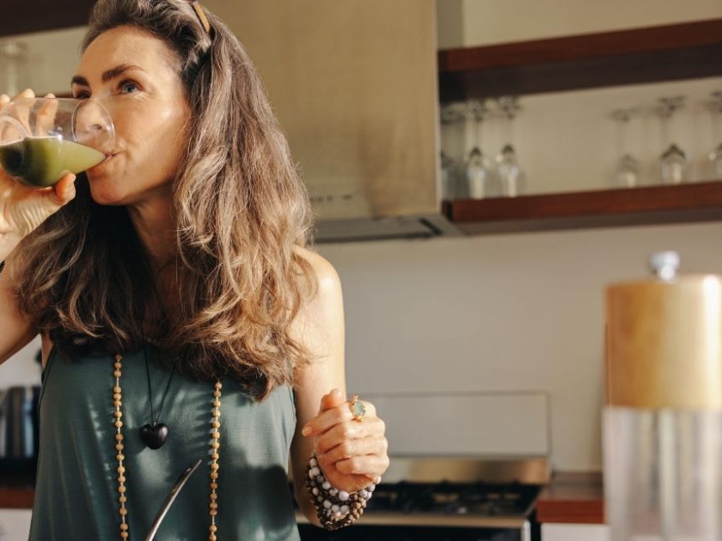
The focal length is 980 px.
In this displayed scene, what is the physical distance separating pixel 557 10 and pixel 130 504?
80.2 inches

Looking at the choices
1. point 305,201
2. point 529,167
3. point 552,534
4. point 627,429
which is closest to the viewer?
point 627,429

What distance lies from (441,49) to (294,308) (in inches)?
53.7

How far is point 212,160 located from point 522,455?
163 centimetres

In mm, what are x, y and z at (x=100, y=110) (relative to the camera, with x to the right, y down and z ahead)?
(-315, -195, 1169)

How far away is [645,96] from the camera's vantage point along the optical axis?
2.69m

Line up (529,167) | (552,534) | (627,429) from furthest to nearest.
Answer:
(529,167) > (552,534) > (627,429)

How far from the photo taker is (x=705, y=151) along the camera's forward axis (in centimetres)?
262

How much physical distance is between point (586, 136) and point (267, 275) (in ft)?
5.21

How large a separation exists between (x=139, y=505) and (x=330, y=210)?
1.35 metres

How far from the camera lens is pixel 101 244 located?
4.53 ft

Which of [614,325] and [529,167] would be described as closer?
[614,325]

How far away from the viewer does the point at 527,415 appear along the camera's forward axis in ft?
8.84

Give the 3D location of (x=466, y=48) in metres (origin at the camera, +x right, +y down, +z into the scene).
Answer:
(0.27, -0.56, 2.50)

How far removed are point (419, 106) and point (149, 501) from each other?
57.8 inches

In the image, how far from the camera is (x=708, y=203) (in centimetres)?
232

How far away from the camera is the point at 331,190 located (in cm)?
248

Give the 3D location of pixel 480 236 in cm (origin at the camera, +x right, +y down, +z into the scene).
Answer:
(34, -10, 277)

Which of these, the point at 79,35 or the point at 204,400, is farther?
the point at 79,35

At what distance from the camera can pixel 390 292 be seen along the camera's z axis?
2.83m

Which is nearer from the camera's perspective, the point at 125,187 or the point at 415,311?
the point at 125,187

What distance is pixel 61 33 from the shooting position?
10.3ft

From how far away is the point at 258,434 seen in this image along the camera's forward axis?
1302mm
